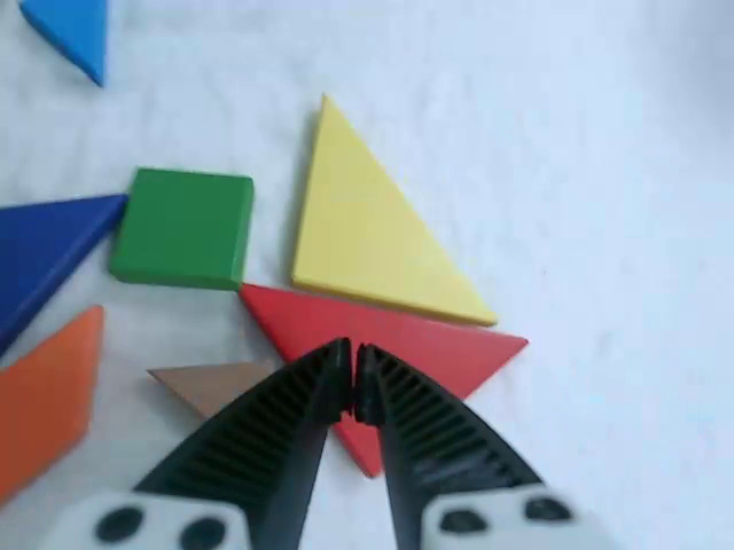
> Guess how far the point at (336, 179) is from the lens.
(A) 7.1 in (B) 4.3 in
A
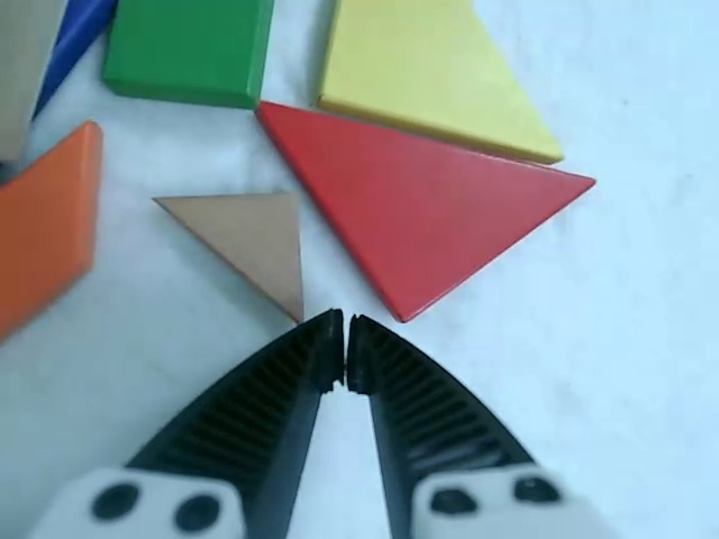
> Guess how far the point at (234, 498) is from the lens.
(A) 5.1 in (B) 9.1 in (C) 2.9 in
C
